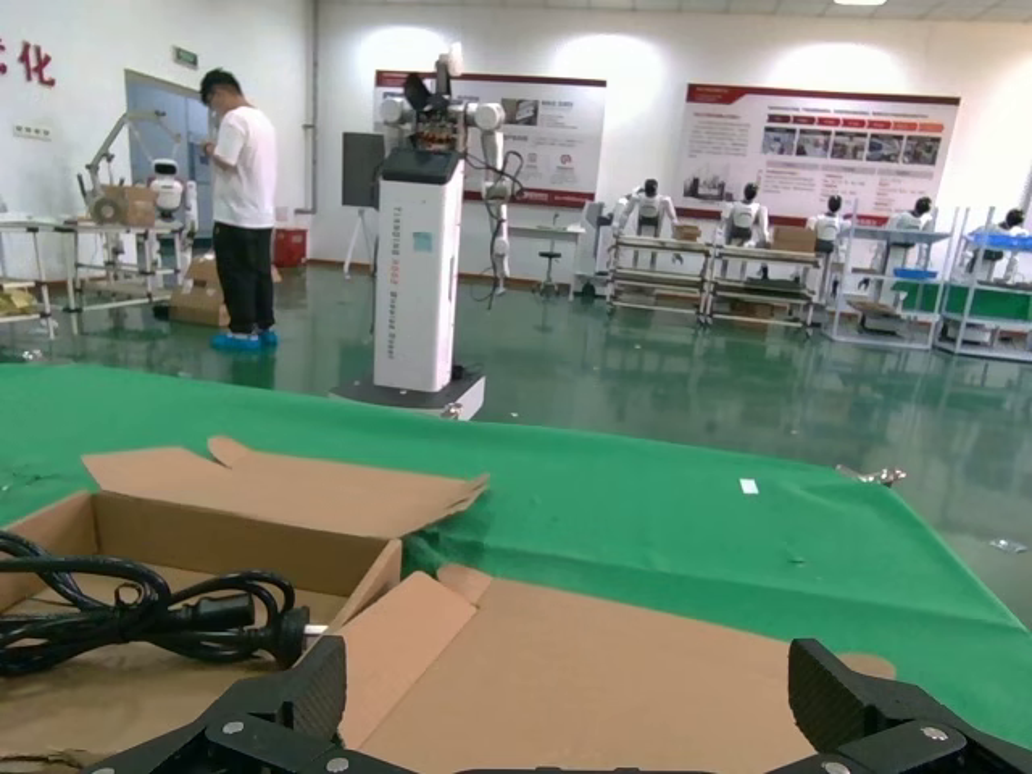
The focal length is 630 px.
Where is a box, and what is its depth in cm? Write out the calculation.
Pixel: (790, 237)
Edge pixels: (772, 236), (814, 242)
Apparent size = sqrt((814 - 772)^2 + (242 - 236)^2) = 42 px
Physical size ≈ 35.6 cm
Depth = focal length * physical size / apparent size = 630 * 35.6 / 42 = 534.0 cm
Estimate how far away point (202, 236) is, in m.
5.70
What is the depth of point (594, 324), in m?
5.43
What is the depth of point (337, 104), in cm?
651.3
